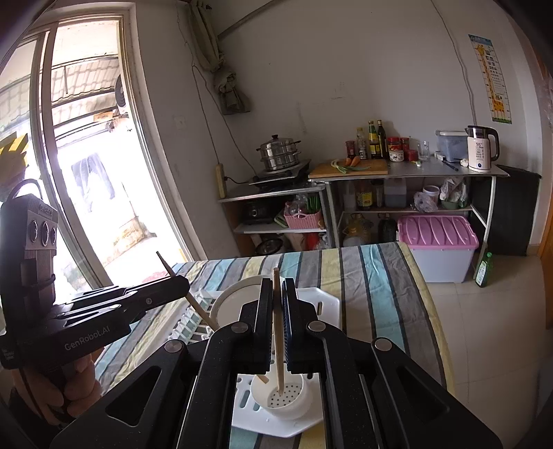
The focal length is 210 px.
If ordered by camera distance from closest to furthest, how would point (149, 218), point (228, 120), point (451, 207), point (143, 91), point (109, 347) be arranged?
point (109, 347), point (143, 91), point (451, 207), point (228, 120), point (149, 218)

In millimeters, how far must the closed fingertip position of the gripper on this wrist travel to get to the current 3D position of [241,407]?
249

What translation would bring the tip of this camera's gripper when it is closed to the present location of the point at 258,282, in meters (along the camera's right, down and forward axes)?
(-0.031, 0.056, 0.256)

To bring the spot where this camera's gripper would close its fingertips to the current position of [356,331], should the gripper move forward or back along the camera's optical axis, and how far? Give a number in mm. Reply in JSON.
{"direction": "forward", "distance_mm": 185}

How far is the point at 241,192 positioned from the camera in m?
1.40

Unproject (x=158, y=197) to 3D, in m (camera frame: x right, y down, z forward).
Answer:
(-0.719, -0.212, 1.170)

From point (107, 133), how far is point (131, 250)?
2.00m

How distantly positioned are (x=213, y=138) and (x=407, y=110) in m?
1.34

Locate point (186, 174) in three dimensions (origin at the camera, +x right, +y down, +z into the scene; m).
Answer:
(-0.532, -0.344, 1.179)

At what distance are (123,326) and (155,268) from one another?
2.60m

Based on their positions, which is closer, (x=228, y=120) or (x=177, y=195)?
(x=177, y=195)

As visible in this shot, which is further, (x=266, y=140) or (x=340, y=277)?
(x=266, y=140)

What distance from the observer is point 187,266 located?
2.200ft

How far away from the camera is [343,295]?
1.310ft

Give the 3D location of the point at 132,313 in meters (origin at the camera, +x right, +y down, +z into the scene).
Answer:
(-0.085, 0.049, 0.100)

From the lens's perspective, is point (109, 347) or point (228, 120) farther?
point (228, 120)

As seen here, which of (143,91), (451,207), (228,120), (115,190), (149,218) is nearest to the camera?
(143,91)

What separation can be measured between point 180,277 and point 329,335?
12.8cm

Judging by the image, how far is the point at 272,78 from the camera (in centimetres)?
128.5

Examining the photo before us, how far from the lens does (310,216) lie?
1.21 metres

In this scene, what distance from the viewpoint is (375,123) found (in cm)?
116.4

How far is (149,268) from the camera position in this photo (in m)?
2.29

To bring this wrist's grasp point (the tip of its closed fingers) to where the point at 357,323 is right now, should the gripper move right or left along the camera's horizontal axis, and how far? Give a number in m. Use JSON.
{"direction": "right", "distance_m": 0.144}

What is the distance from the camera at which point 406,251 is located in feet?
1.47

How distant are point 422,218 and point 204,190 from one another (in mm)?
1460

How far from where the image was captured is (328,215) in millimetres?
1189

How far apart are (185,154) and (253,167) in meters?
0.67
